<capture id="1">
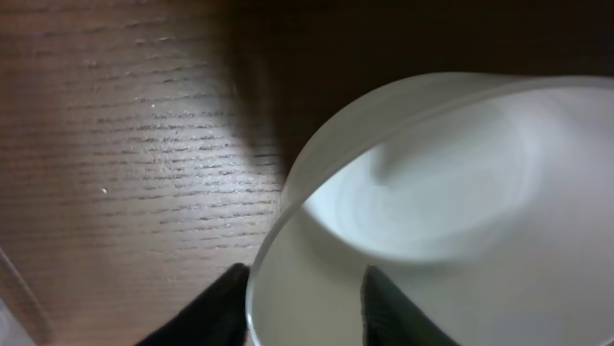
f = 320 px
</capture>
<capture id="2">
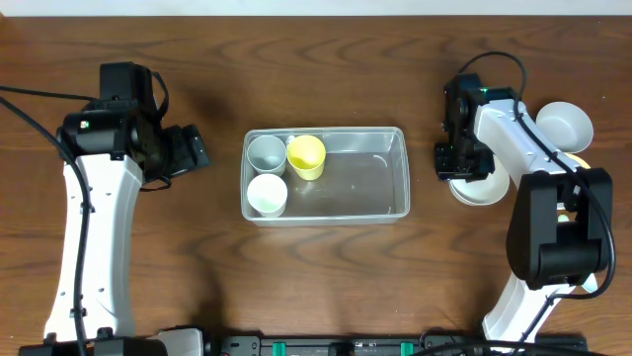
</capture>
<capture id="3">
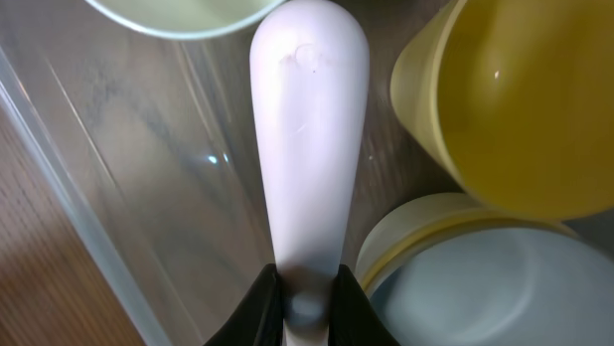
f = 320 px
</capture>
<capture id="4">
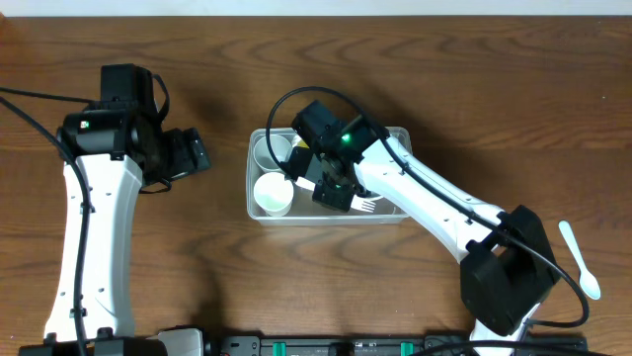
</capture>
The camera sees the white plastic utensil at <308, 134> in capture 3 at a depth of six centimetres.
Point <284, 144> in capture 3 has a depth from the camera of seven centimetres.
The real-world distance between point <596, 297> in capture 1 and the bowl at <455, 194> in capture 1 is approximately five centimetres.
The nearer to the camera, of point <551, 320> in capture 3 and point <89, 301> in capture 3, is point <551, 320> in capture 3.
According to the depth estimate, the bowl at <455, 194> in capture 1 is thirteen centimetres from the camera.
